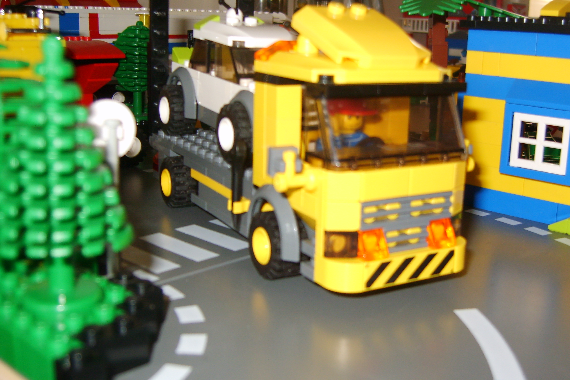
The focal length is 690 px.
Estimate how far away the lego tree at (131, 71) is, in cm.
40.3
